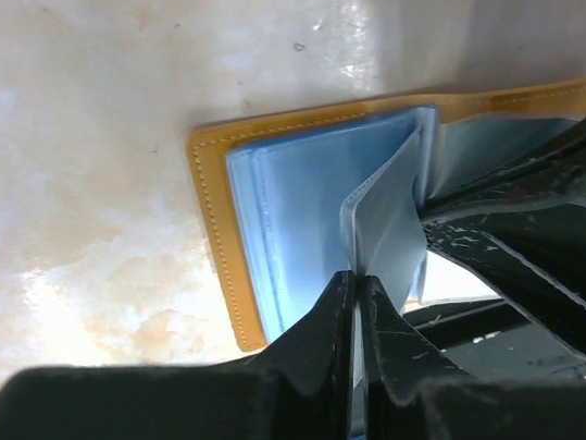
- camera-to-pixel <195, 99> distance: 142 mm
- camera range to pixel <220, 95>: 143 mm
- nearer the camera, pixel <302, 290> or pixel <371, 36>: pixel <371, 36>
- pixel <328, 310> depth value: 109 mm
